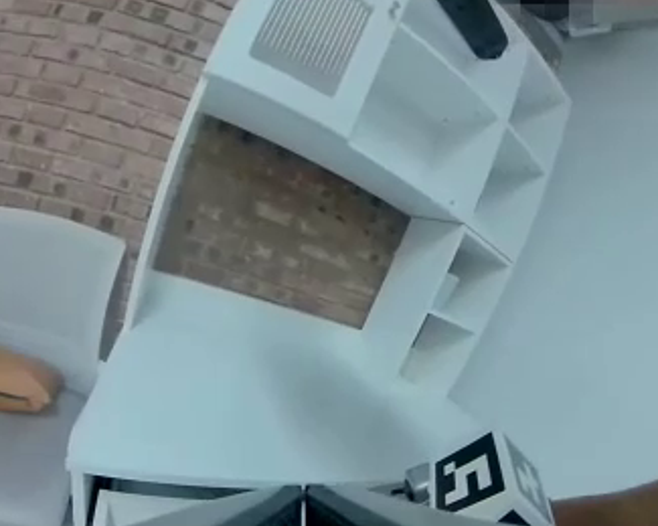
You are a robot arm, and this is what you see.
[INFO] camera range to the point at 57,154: 24.1 inches
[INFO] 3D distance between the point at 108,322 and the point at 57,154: 18.2 inches
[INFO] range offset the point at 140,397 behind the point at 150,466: 4.0 inches
